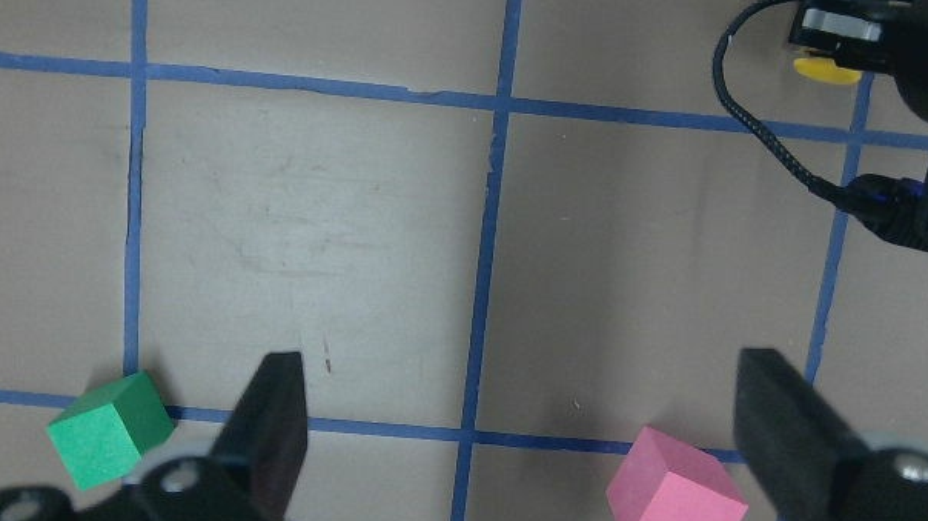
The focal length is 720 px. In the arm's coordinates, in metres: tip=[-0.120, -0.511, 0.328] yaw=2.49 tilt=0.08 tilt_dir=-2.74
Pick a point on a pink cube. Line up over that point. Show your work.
Pink cube: pixel (678, 506)
Spot straight below the gripper: (477, 182)
Error right in the picture ≈ 0.126 m
Error up in the picture ≈ -0.205 m
Picture right, in the arm's axes = (cos(yaw), sin(yaw)) = (cos(2.49), sin(2.49)) = (-0.795, 0.606)
Picture up, in the arm's axes = (-sin(yaw), cos(yaw)) = (-0.606, -0.795)
Move = error right * picture right + error up * picture up = 0.126 * (-0.795, 0.606) + (-0.205) * (-0.606, -0.795) = (0.024, 0.239) m
New position = tip + move = (-0.120, -0.511) + (0.024, 0.239) = (-0.096, -0.272) m
Distance to move = sqrt(0.024^2 + 0.239^2) = 0.240 m
Lined up before the move (within 0.02 m)? 0.240 >= 0.02, so no
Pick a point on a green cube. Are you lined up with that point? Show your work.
Green cube: pixel (105, 432)
Spot straight below the gripper: (477, 182)
Error right in the picture ≈ -0.237 m
Error up in the picture ≈ -0.149 m
Picture right, in the arm's axes = (cos(yaw), sin(yaw)) = (cos(2.49), sin(2.49)) = (-0.795, 0.606)
Picture up, in the arm's axes = (-sin(yaw), cos(yaw)) = (-0.606, -0.795)
Move = error right * picture right + error up * picture up = -0.237 * (-0.795, 0.606) + (-0.149) * (-0.606, -0.795) = (0.279, -0.025) m
New position = tip + move = (-0.120, -0.511) + (0.279, -0.025) = (0.159, -0.536) m
Distance to move = sqrt(0.279^2 + (-0.025)^2) = 0.280 m
Lined up (within 0.02 m)? 0.280 >= 0.02, so no
